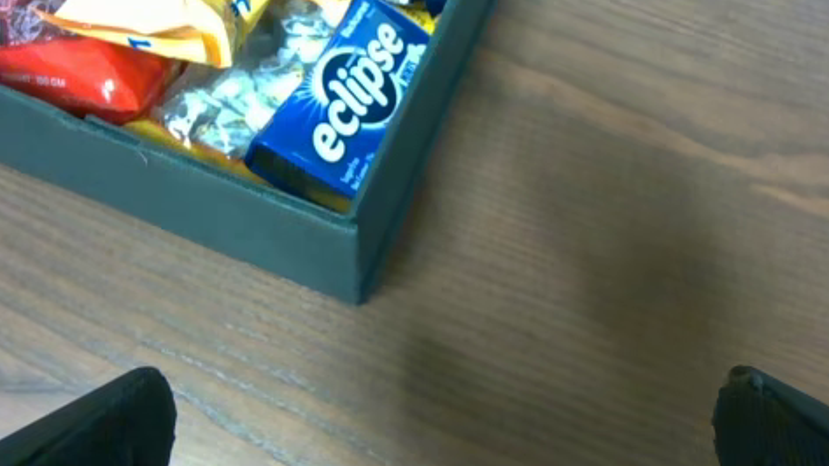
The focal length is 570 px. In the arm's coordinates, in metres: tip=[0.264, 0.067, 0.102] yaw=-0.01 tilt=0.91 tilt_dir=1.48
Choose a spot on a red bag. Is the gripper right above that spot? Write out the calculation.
Red bag: pixel (97, 77)
Where the gripper would land: (399, 455)
Gap right in the image ~ -0.107 m
Gap up in the image ~ 0.109 m
Image right, in the arm's axes = (cos(yaw), sin(yaw)) = (cos(-0.01), sin(-0.01)) = (1.000, -0.010)
Image up, in the arm's axes = (-sin(yaw), cos(yaw)) = (0.010, 1.000)
Move = gap right * image right + gap up * image up = -0.107 * (1.000, -0.010) + 0.109 * (0.010, 1.000) = (-0.106, 0.110) m
New position = tip + move = (0.264, 0.067) + (-0.106, 0.110) = (0.158, 0.177) m
Distance to move = sqrt((-0.106)**2 + 0.110**2) = 0.153 m
Lined up (within 0.02 m)? 0.153 >= 0.02, so no
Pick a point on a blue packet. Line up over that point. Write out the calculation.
Blue packet: pixel (323, 132)
Where the gripper would land: (399, 455)
Gap right in the image ~ -0.030 m
Gap up in the image ~ 0.086 m
Image right, in the arm's axes = (cos(yaw), sin(yaw)) = (cos(-0.01), sin(-0.01)) = (1.000, -0.010)
Image up, in the arm's axes = (-sin(yaw), cos(yaw)) = (0.010, 1.000)
Move = gap right * image right + gap up * image up = -0.030 * (1.000, -0.010) + 0.086 * (0.010, 1.000) = (-0.029, 0.086) m
New position = tip + move = (0.264, 0.067) + (-0.029, 0.086) = (0.235, 0.153) m
Distance to move = sqrt((-0.029)**2 + 0.086**2) = 0.091 m
Lined up already (within 0.02 m)? 0.091 >= 0.02, so no
